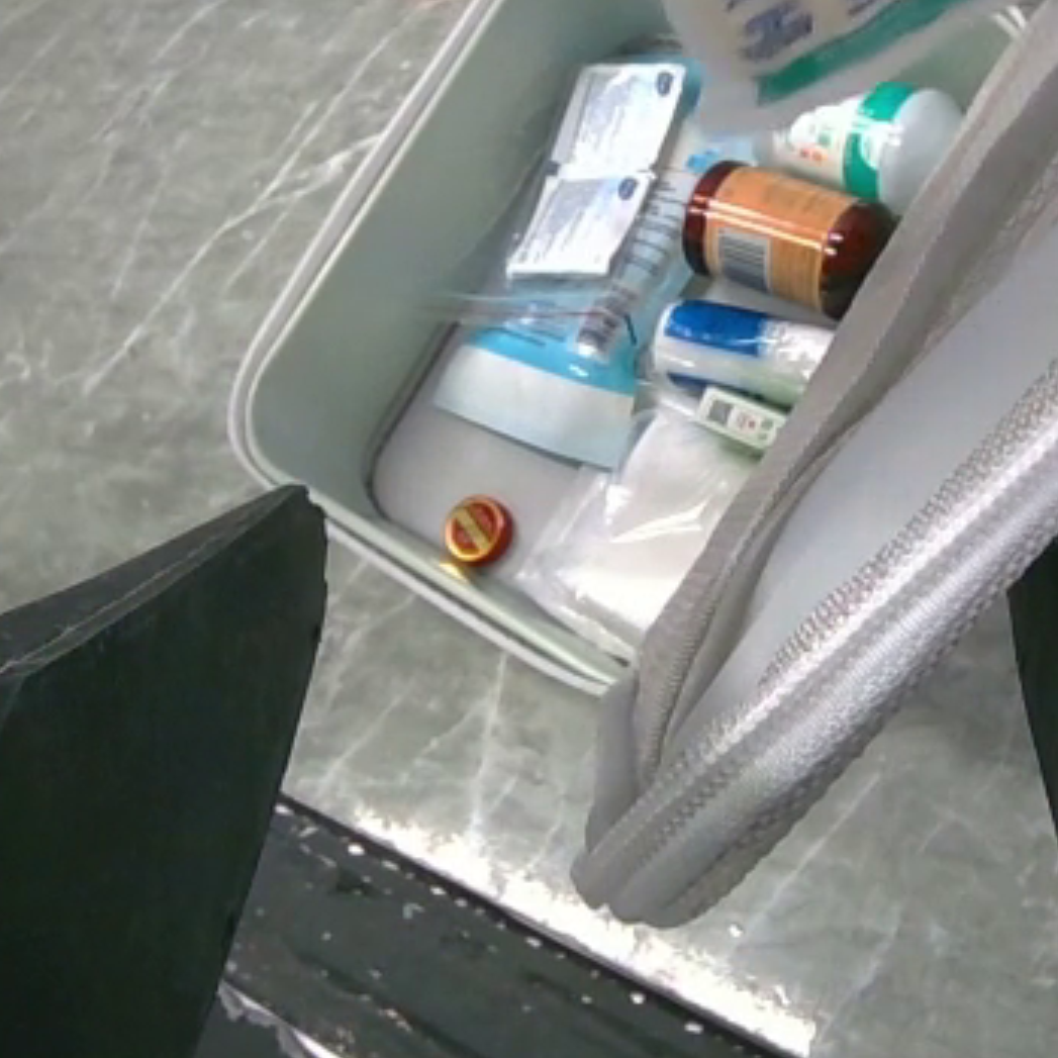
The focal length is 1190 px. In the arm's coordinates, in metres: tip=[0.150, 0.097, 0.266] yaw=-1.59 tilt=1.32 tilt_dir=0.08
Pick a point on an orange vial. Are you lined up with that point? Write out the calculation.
Orange vial: at (792, 237)
Where the gripper would land if lowered vertically: (1001, 750)
Offset right in the image ≈ -0.047 m
Offset up in the image ≈ 0.166 m
Image right, in the arm's axes = (cos(yaw), sin(yaw)) = (cos(-1.59), sin(-1.59)) = (-0.019, -1.000)
Image up, in the arm's axes = (-sin(yaw), cos(yaw)) = (1.000, -0.019)
Move = offset right × image right + offset up × image up = -0.047 × (-0.019, -1.000) + 0.166 × (1.000, -0.019) = (0.167, 0.044) m
New position = tip + move = (0.150, 0.097) + (0.167, 0.044) = (0.317, 0.141) m
Length of the move = √(0.167² + 0.044²) = 0.173 m
Lined up (within 0.02 m)? 0.173 ≥ 0.02, so no
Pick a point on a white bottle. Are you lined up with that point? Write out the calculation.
White bottle: at (880, 143)
Where the gripper would land if lowered vertically: (1001, 750)
Offset right in the image ≈ -0.015 m
Offset up in the image ≈ 0.198 m
Image right, in the arm's axes = (cos(yaw), sin(yaw)) = (cos(-1.59), sin(-1.59)) = (-0.019, -1.000)
Image up, in the arm's axes = (-sin(yaw), cos(yaw)) = (1.000, -0.019)
Move = offset right × image right + offset up × image up = -0.015 × (-0.019, -1.000) + 0.198 × (1.000, -0.019) = (0.198, 0.011) m
New position = tip + move = (0.150, 0.097) + (0.198, 0.011) = (0.348, 0.108) m
Length of the move = √(0.198² + 0.011²) = 0.198 m
Lined up (within 0.02 m)? 0.198 ≥ 0.02, so no
